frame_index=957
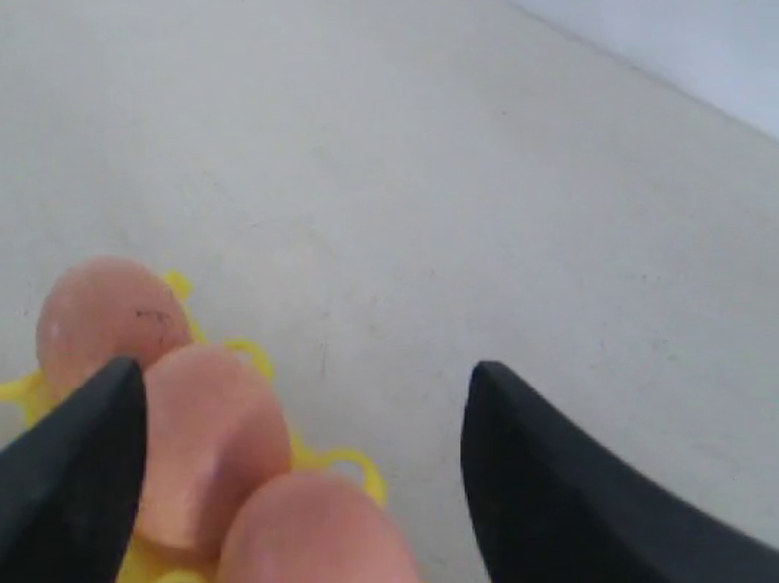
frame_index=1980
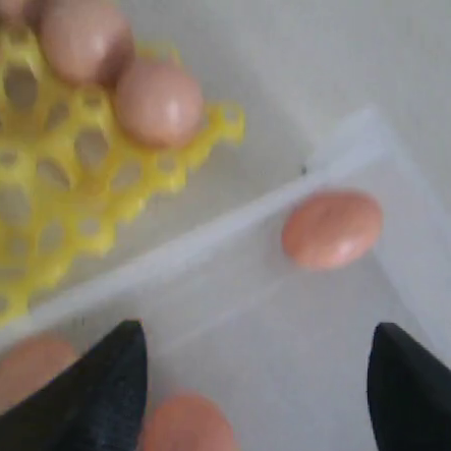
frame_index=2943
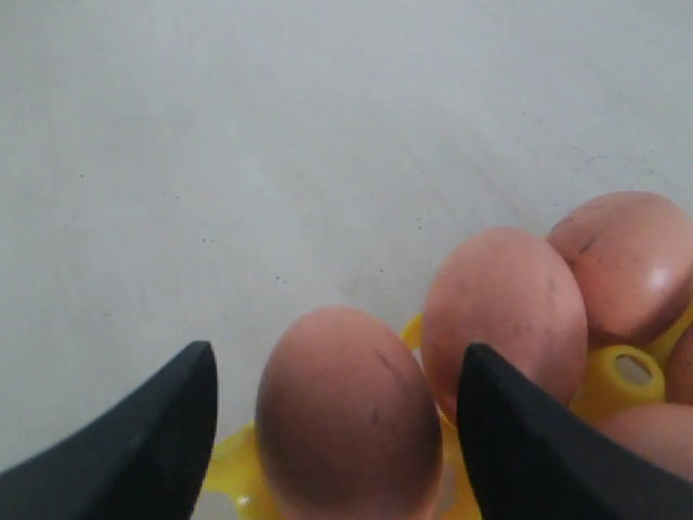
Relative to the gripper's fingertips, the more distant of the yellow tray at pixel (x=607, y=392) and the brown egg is the yellow tray.
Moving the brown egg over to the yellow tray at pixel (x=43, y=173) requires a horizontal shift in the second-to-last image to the left.
